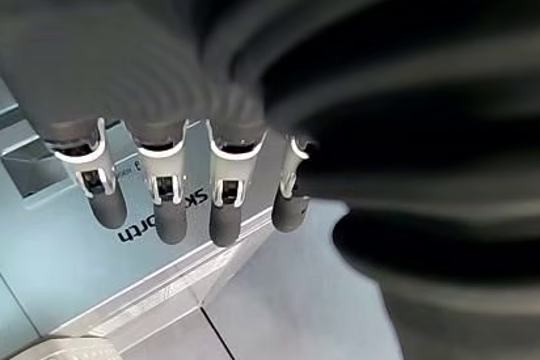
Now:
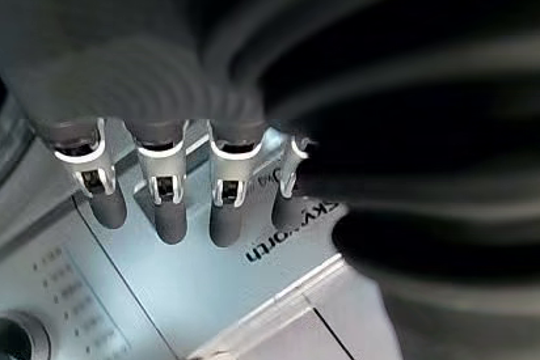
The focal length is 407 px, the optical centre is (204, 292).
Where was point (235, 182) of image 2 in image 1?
on the gripper
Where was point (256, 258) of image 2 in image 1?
[128, 238]
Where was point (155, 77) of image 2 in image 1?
on the gripper
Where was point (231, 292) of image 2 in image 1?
[98, 269]
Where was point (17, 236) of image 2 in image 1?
out of view
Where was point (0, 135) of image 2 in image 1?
out of view
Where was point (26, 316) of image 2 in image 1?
out of view
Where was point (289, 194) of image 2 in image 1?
on the gripper
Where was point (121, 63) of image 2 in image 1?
on the gripper
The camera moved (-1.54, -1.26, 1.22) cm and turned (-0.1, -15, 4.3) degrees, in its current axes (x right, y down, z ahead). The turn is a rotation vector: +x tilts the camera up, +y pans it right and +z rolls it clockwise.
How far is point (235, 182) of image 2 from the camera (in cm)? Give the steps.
Match in image 1: it moves with the camera, so can't triangulate
Depth ≈ 14.6 cm
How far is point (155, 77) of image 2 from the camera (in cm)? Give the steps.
Match in image 1: it moves with the camera, so can't triangulate
Depth ≈ 7.6 cm
